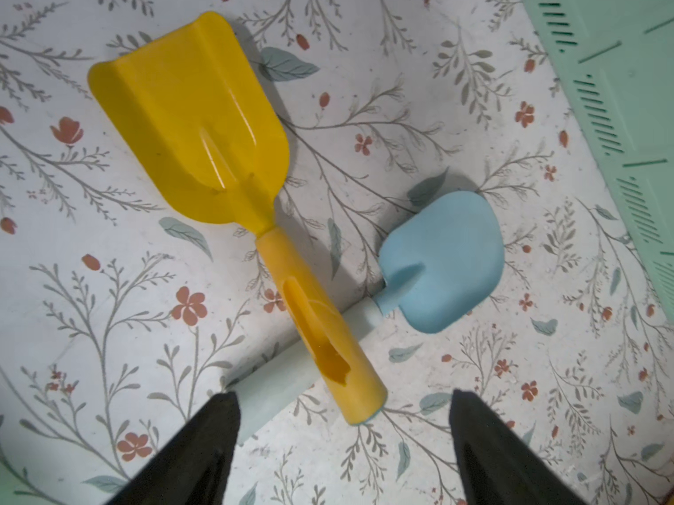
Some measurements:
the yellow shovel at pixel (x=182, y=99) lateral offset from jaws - Left: 0.078 metres
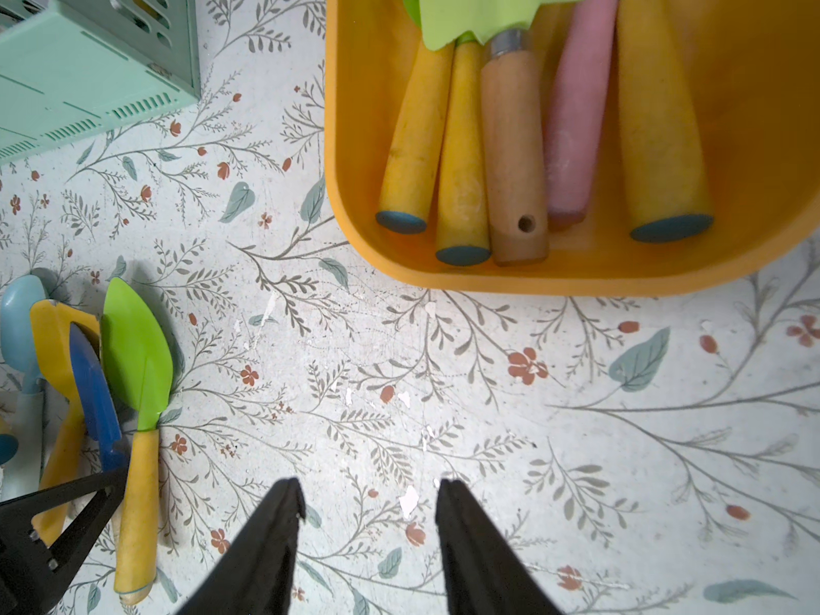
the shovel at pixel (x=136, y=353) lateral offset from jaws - Left: 0.185 metres
